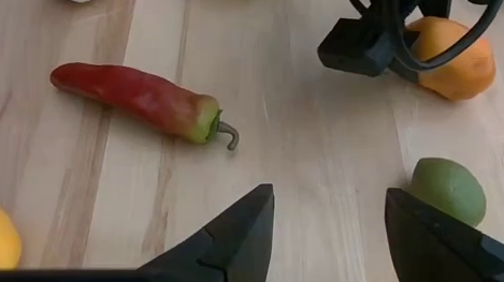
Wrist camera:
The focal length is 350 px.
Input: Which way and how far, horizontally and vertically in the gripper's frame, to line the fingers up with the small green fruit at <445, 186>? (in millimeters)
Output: Go 93 mm to the right and 64 mm down.
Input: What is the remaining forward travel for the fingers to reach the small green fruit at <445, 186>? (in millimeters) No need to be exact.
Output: Estimated 129 mm.
